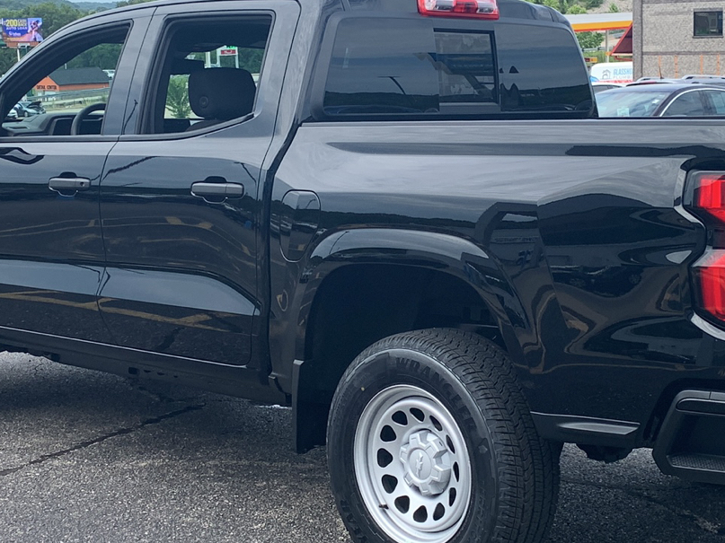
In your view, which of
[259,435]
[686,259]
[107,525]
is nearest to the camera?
[686,259]

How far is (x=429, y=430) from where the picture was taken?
386 centimetres

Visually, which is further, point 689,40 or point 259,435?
point 689,40

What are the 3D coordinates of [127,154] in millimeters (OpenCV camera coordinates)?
(-915, -456, 4798)

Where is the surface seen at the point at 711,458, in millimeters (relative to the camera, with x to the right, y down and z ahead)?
(947, 508, 3264)

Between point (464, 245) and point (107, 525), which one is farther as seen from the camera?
point (107, 525)

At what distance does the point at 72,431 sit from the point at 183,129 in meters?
1.83

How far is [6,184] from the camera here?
5.35 m

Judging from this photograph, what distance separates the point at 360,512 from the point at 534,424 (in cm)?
71

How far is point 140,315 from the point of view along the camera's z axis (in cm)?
480

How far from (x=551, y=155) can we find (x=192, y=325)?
168 centimetres

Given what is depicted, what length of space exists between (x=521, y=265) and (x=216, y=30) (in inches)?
77.5

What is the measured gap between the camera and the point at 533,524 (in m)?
3.58

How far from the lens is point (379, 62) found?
4.55 meters

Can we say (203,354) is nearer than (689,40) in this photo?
Yes

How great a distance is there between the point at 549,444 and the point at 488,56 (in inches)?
74.4

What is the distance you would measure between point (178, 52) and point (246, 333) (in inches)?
50.9

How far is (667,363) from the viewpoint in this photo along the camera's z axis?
10.7 ft

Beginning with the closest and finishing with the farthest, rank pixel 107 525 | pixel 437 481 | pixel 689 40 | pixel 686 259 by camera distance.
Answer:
pixel 686 259 < pixel 437 481 < pixel 107 525 < pixel 689 40

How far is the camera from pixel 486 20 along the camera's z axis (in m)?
4.93

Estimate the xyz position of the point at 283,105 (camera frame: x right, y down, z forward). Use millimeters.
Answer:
(-282, -595, 4372)

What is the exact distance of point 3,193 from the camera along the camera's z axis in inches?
212

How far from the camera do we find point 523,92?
5.07 m
